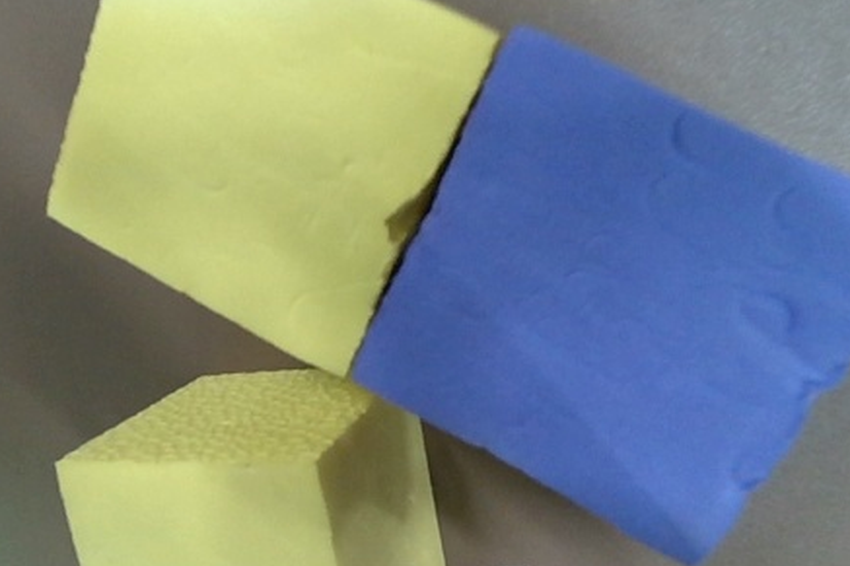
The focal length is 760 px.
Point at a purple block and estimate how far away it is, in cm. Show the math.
Pixel: (635, 286)
Opposite edges: (432, 208), (819, 391)
Apparent size = √((819 - 432)² + (391 - 208)²) = 428 px
True size ≈ 5.6 cm
Distance from the camera = focal length × true size / apparent size = 760 × 5.6 / 428 = 9.9 cm
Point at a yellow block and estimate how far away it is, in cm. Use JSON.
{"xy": [253, 520], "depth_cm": 13.1}
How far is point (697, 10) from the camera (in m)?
0.140
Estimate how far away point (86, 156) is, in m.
0.126
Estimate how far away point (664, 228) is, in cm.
9.8
